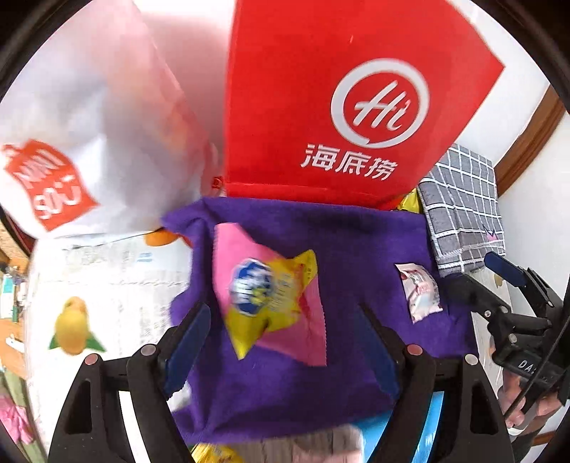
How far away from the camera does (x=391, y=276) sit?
9.15 inches

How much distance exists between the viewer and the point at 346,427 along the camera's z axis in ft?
0.410

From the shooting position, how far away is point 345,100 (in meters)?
0.121

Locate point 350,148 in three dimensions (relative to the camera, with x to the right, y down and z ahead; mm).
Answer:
(58, -83, 163)

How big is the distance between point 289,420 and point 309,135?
0.732 ft

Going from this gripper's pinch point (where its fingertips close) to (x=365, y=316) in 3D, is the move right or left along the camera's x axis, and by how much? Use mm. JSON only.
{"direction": "right", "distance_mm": 40}

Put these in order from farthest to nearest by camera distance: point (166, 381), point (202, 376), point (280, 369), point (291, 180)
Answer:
1. point (291, 180)
2. point (280, 369)
3. point (202, 376)
4. point (166, 381)

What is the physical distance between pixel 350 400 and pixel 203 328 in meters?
0.156

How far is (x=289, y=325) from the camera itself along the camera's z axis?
0.472 feet

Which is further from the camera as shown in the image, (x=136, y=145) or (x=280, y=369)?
(x=280, y=369)

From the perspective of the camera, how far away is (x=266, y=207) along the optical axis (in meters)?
0.206

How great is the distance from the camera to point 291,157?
0.559 ft

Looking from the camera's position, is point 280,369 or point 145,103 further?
point 280,369

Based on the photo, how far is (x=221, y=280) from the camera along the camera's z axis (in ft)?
0.508

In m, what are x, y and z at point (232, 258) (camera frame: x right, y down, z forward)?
(-0.035, 0.008, 0.154)

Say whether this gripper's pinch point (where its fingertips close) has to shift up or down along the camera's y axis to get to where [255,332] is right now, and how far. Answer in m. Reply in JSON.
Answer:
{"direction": "down", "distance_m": 0.024}

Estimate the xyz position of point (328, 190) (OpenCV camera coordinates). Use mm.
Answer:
(48, -58, 212)

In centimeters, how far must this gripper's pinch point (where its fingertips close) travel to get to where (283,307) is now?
1.0

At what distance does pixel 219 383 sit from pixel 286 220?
0.530ft

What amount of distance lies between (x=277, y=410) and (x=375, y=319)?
4.84 inches

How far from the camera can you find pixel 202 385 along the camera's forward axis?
12.7 centimetres

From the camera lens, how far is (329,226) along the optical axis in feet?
0.760

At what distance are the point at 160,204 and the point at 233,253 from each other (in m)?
0.084

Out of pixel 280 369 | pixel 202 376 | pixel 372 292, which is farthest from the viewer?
pixel 372 292

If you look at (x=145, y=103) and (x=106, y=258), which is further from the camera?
(x=106, y=258)

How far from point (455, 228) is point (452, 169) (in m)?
0.136

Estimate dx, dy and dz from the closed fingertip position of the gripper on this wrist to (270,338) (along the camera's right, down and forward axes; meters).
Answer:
(-0.007, 0.030, 0.016)
